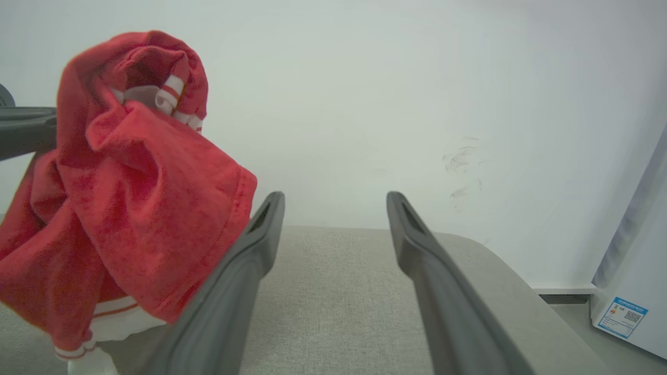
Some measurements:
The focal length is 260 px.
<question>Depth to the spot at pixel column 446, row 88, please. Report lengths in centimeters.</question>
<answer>57.8 cm</answer>
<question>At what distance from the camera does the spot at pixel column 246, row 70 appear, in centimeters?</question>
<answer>56.3 cm</answer>
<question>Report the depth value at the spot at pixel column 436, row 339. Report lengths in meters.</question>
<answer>0.064 m</answer>
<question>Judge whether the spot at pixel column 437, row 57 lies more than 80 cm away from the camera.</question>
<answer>no</answer>
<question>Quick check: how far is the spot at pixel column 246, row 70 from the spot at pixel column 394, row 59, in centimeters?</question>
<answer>32.9 cm</answer>
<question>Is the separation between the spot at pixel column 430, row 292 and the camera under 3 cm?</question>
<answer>no</answer>
